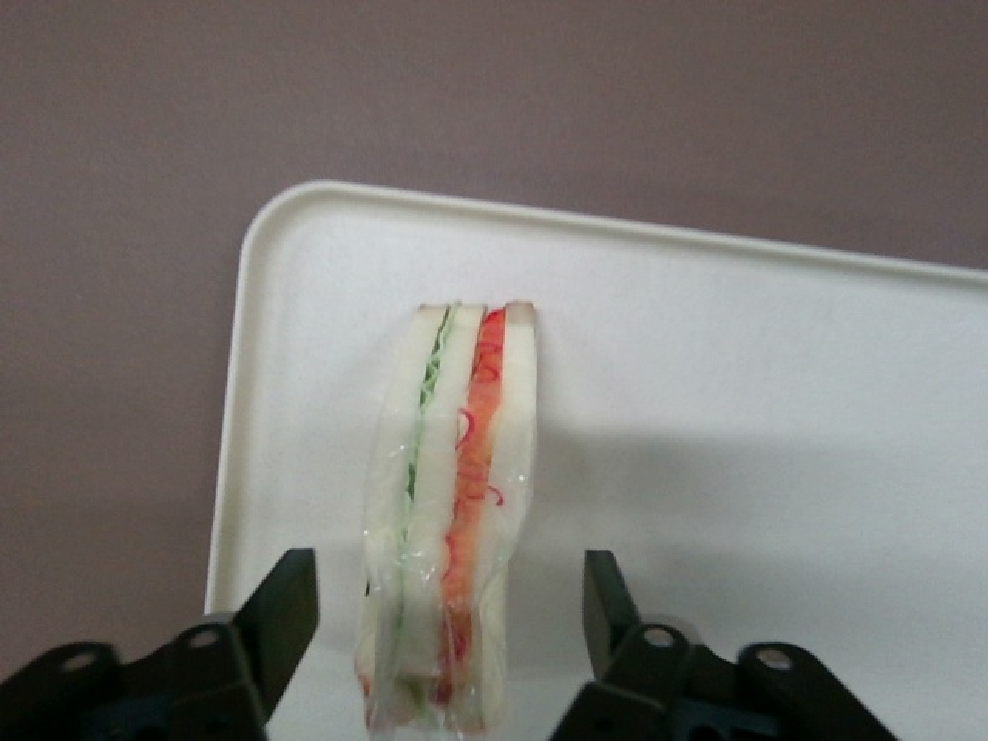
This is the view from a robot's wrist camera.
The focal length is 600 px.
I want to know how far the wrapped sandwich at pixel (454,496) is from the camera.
16.5 centimeters.
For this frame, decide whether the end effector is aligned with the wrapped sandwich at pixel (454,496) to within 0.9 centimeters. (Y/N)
N.
